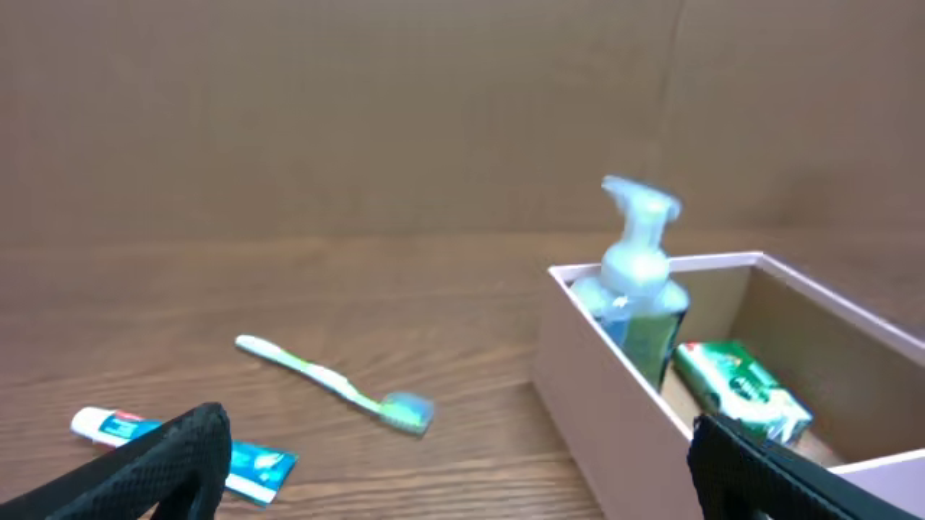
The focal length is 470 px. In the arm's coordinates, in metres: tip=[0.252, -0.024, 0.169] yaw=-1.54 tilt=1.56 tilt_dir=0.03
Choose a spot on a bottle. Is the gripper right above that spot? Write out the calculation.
Bottle: at (638, 302)
Where the gripper would land: below the image
Offset right in the image ≈ 0.118 m
Offset up in the image ≈ 0.189 m
Image right, in the arm's axes = (cos(yaw), sin(yaw)) = (cos(-1.54), sin(-1.54)) = (0.031, -1.000)
Image up, in the arm's axes = (-sin(yaw), cos(yaw)) = (1.000, 0.031)
Move = offset right × image right + offset up × image up = 0.118 × (0.031, -1.000) + 0.189 × (1.000, 0.031) = (0.193, -0.112) m
New position = tip + move = (0.252, -0.024) + (0.193, -0.112) = (0.445, -0.136) m
Length of the move = √(0.193² + (-0.112)²) = 0.223 m
Lined up (within 0.02 m)? 0.223 ≥ 0.02, so no
